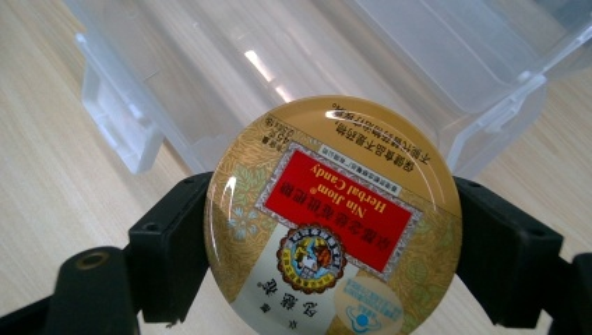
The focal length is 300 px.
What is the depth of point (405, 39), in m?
0.292
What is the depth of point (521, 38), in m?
0.301
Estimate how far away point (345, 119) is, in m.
0.081
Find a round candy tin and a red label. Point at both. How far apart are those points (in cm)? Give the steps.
Round candy tin: at (334, 226), depth ≈ 7.8 cm
Red label: at (314, 197), depth ≈ 7.9 cm
Gap across the image ≈ 0.9 cm
Depth gap = 7.9 - 7.8 = 0.1 cm
Straight-line distance = sqrt(gap across the image^2 + depth gap^2) = sqrt(0.9^2 + 0.1^2) = 0.9 cm
